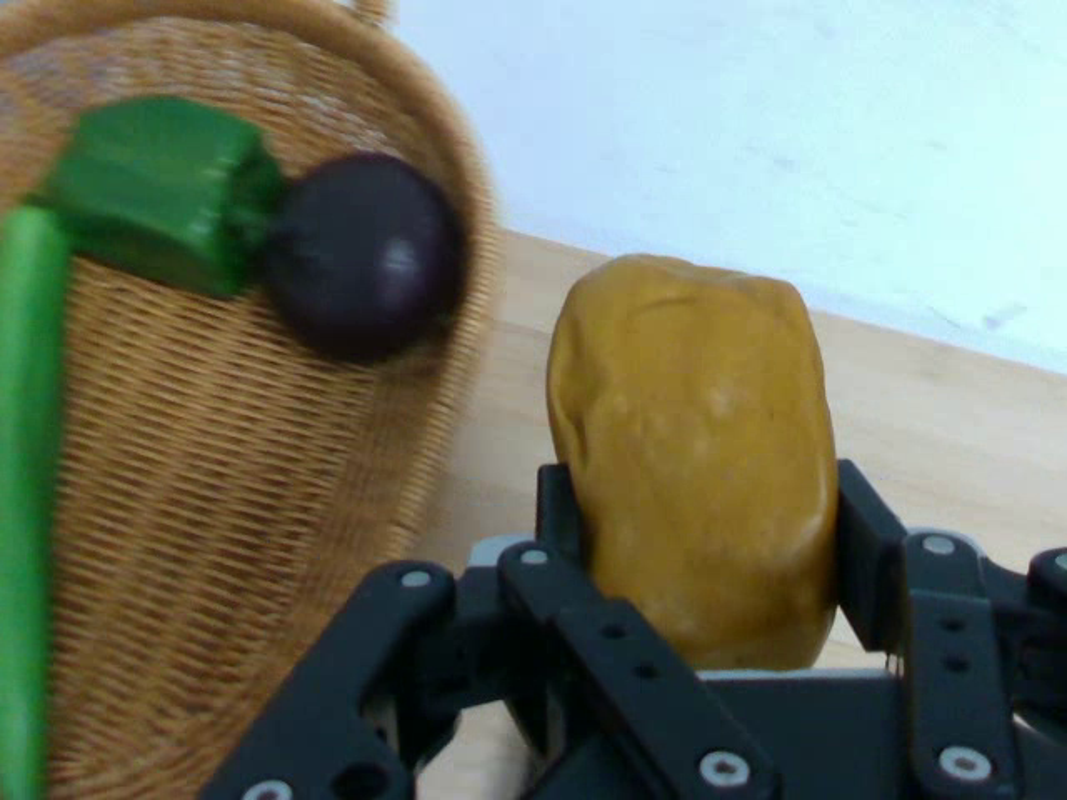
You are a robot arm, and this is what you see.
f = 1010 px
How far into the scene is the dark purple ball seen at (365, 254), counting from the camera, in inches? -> 14.6
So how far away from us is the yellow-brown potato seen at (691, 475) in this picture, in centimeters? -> 16.8
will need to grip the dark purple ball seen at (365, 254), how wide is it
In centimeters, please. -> 7.9
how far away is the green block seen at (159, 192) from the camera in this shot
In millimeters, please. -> 386
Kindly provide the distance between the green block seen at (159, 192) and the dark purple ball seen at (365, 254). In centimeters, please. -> 8.6
